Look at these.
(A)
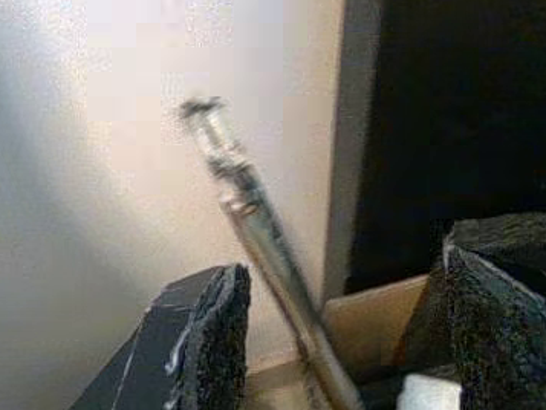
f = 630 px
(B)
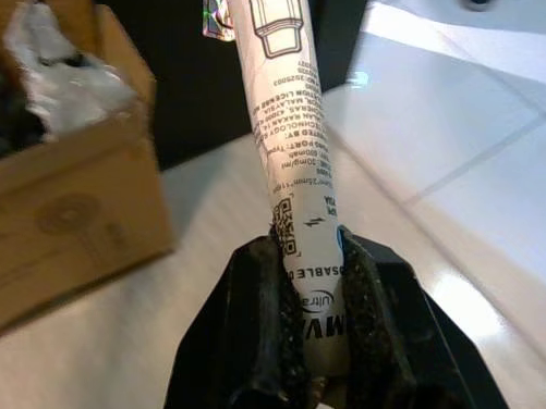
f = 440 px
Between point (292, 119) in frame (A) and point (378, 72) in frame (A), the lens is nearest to point (378, 72) in frame (A).
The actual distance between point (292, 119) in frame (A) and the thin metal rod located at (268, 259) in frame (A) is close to 16.3 cm.
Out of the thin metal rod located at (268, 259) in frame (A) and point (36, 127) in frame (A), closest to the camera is the thin metal rod located at (268, 259) in frame (A).
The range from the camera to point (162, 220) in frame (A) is 45.3 cm.
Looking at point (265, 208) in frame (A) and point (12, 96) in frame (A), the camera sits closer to point (265, 208) in frame (A).
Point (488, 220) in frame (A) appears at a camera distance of 31.4 cm.
